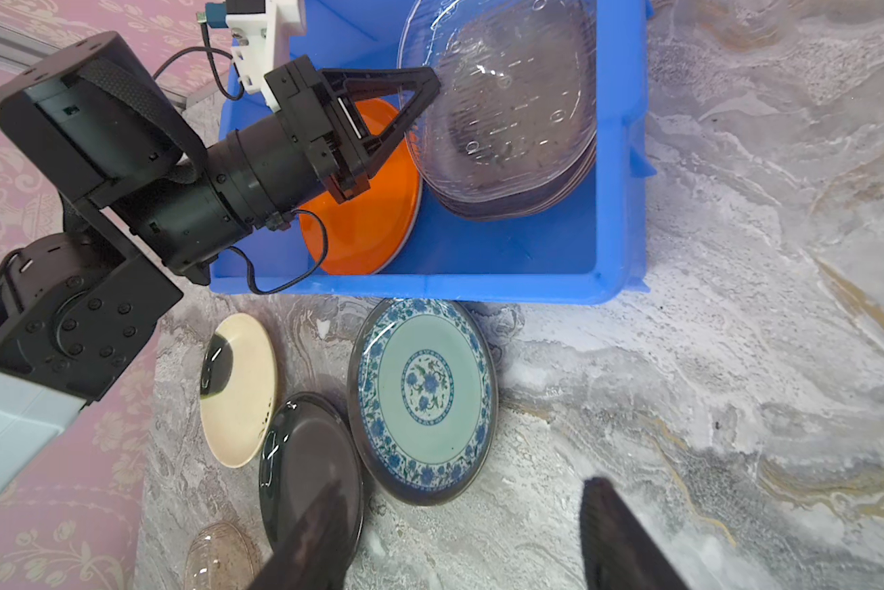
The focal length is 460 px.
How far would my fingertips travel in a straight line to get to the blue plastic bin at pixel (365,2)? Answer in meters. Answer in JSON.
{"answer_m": 0.384}
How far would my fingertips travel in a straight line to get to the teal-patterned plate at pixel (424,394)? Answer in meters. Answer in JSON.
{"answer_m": 0.279}
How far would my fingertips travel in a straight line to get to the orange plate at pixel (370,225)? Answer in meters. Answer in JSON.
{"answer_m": 0.326}
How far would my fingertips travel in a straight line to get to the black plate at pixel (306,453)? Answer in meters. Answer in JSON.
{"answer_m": 0.385}
